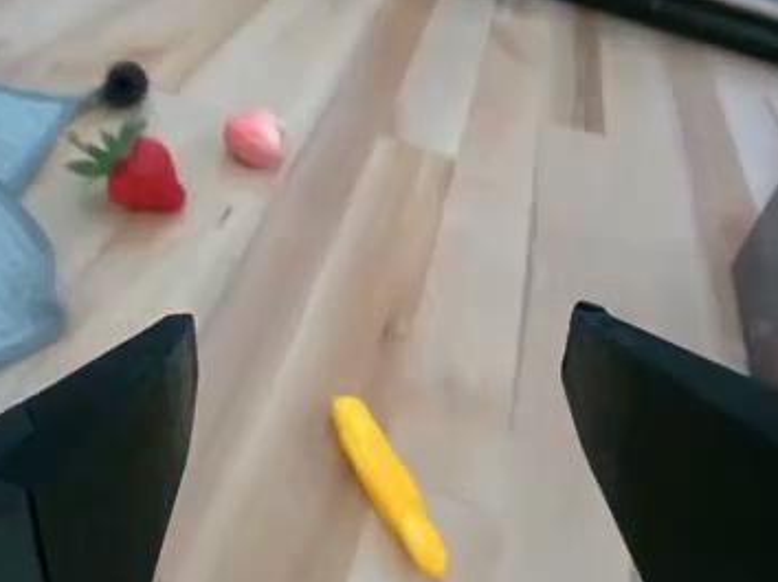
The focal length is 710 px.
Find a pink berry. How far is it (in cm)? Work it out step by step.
Position in the image: (251, 137)
Endpoints: (225, 140), (284, 140)
Size in the image = 284 - 225 = 59 px
Real size: about 3.0 cm
Distance from the camera = focal length * real size / size in the image = 710 * 3.0 / 59 = 36.1 cm
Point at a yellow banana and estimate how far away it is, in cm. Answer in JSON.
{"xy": [387, 482], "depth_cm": 23.4}
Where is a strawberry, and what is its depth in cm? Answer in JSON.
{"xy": [146, 174], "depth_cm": 30.8}
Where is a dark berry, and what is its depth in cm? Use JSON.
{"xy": [124, 84], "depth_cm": 37.2}
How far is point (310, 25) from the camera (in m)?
0.500
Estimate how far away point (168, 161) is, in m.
0.314
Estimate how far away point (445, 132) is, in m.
0.426
